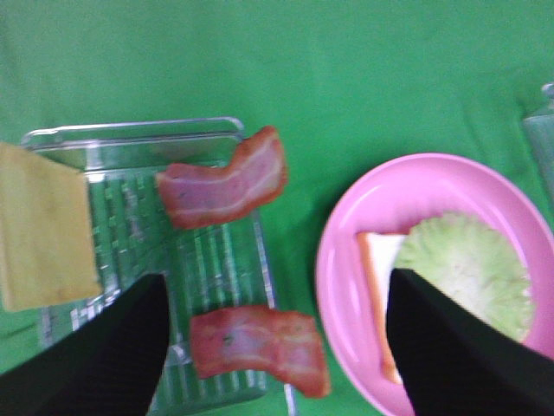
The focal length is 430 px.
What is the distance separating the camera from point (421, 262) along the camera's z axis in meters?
0.320

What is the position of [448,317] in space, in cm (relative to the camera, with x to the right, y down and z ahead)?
(3.6, 2.7, 9.0)

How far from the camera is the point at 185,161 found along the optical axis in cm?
32.0

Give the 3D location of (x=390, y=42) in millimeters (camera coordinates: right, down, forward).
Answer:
(106, -135, 395)

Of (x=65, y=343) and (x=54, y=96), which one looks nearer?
(x=65, y=343)

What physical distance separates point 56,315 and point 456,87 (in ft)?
1.237

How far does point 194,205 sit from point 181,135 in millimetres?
55

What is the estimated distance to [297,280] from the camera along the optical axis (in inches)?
12.68

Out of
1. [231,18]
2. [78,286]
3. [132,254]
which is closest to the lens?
[78,286]

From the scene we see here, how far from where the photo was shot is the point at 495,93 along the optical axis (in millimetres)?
411

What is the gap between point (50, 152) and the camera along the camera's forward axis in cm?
26.4

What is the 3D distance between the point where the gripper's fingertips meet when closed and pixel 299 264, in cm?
20.7

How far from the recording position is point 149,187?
0.310 m

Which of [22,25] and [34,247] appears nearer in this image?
[34,247]

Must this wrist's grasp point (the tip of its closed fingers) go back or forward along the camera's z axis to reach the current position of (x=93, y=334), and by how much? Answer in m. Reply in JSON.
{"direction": "back", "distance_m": 0.035}

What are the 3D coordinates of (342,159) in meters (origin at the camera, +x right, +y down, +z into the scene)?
(0.056, -0.025, 0.354)

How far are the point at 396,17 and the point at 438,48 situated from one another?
49 millimetres

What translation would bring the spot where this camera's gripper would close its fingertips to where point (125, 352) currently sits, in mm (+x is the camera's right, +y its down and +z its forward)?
(-31, 2, -32)

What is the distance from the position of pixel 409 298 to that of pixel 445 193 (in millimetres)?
281

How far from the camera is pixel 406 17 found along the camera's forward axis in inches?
16.00

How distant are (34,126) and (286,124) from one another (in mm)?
184

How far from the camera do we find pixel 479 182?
0.354 m

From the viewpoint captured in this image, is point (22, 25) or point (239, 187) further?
point (22, 25)

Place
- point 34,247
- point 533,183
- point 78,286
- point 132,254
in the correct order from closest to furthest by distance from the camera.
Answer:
point 34,247, point 78,286, point 132,254, point 533,183

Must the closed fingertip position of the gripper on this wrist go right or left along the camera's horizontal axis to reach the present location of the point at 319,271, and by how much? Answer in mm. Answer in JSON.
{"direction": "right", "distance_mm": 31}

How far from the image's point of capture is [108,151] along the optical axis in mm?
277

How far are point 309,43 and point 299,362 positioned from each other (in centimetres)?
25.9
